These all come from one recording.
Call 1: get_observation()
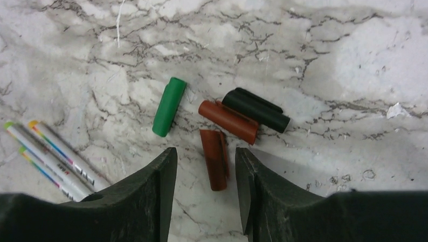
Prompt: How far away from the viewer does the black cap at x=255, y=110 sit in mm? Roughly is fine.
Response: 140 mm

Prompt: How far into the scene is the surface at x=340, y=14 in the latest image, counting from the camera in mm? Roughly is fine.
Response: 127 mm

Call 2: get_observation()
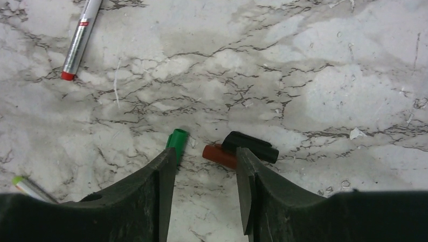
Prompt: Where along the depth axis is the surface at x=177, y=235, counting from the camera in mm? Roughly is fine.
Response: 207 mm

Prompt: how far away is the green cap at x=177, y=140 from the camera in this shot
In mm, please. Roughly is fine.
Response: 186 mm

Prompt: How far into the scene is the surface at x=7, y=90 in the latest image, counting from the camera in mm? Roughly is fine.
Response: 236 mm

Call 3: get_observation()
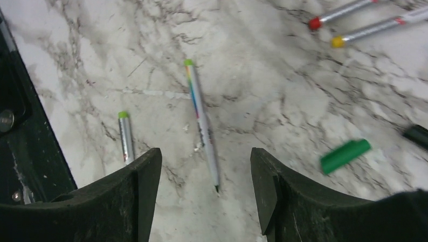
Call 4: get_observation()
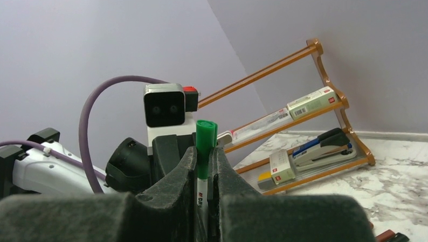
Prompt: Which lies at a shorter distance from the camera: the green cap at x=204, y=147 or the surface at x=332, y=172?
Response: the green cap at x=204, y=147

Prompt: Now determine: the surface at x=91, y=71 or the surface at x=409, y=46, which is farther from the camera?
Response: the surface at x=91, y=71

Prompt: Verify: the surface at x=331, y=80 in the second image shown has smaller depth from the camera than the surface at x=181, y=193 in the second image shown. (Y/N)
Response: Y

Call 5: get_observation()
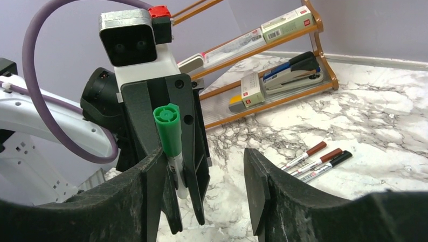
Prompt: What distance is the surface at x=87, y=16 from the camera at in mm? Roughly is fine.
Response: 670 mm

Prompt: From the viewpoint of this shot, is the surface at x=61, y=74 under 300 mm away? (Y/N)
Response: N

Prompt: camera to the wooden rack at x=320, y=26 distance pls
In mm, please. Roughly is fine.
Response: 503 mm

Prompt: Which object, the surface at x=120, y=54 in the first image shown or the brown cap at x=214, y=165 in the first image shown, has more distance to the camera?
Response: the surface at x=120, y=54 in the first image shown

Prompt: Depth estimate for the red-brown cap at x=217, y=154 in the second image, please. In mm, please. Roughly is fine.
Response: 179 mm

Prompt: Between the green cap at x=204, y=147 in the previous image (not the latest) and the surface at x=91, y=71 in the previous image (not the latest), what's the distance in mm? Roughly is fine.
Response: 721 mm

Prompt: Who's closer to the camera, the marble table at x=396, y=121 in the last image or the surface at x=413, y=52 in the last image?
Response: the marble table at x=396, y=121 in the last image

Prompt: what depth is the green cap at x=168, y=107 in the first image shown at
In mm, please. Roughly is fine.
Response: 162 mm

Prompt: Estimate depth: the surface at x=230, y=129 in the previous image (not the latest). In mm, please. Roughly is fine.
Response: 933 mm

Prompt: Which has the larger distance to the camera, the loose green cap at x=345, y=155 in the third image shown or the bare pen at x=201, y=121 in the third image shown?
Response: the bare pen

